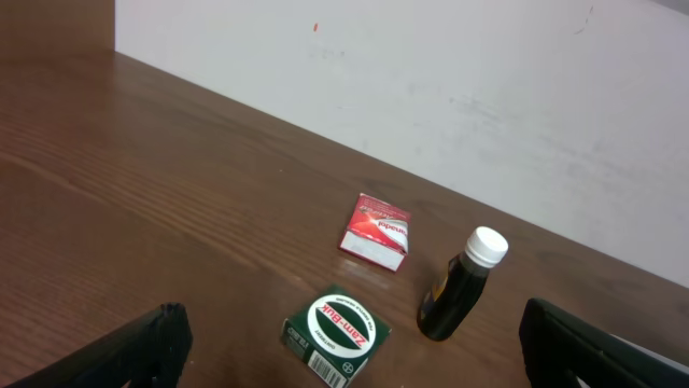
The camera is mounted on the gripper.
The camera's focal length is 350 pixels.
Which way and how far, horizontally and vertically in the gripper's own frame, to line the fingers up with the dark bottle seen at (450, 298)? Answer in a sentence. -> The alignment correction needed for the dark bottle seen at (450, 298) in the end effector's frame is 8.8 cm to the right and 13.9 cm down.
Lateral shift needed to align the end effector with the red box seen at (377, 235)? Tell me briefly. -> About 3.1 cm to the right.
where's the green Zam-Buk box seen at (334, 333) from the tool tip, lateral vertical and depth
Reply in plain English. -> 1.0 cm to the left, 13.3 cm down and 11.5 cm forward from the fingertips.
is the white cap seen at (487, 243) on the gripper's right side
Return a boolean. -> True
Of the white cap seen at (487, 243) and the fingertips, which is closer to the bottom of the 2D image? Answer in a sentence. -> The fingertips are closer to the bottom edge than the white cap seen at (487, 243).
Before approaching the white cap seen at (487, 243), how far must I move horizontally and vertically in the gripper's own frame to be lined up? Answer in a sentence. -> In the end effector's frame, pointing the fingers straight at the white cap seen at (487, 243) calls for a shift of 11.1 cm to the right and 8.4 cm down.
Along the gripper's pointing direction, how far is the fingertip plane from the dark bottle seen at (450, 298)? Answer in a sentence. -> I'd say 15.9 cm.
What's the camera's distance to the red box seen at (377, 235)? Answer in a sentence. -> The camera is 37.0 cm from the red box seen at (377, 235).
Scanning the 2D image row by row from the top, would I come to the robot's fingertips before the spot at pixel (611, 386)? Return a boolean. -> True.
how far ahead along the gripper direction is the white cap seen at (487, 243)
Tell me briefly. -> 16.2 cm in the pointing direction.
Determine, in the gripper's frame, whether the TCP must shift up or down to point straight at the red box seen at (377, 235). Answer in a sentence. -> In the gripper's frame, pointing straight at the red box seen at (377, 235) requires the gripper to move down.
